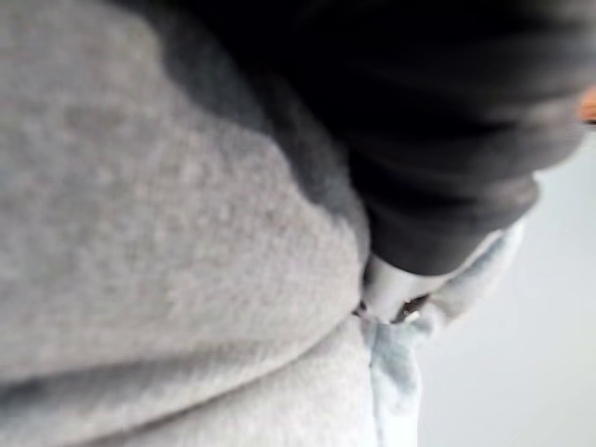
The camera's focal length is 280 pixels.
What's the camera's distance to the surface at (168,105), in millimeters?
47 millimeters
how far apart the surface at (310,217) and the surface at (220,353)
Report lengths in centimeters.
3.5 centimeters
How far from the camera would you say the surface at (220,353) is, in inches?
2.4 inches
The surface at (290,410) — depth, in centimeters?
7.0 centimeters
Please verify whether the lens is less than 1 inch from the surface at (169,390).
no
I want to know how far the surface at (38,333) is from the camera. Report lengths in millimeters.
41 millimeters
